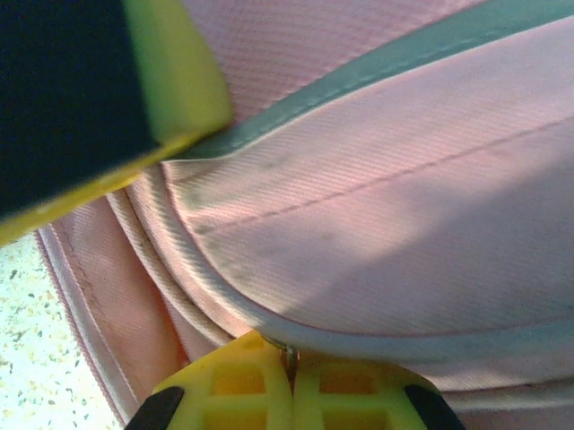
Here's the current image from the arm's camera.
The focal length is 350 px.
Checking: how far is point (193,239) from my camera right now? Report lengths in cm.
8.2 centimeters
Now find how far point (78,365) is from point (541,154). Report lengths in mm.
176 millimeters
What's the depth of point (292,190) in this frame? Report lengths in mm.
75 millimeters
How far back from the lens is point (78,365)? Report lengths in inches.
5.8 inches
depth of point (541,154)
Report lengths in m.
0.065 meters
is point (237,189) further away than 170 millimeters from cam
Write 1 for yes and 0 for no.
0
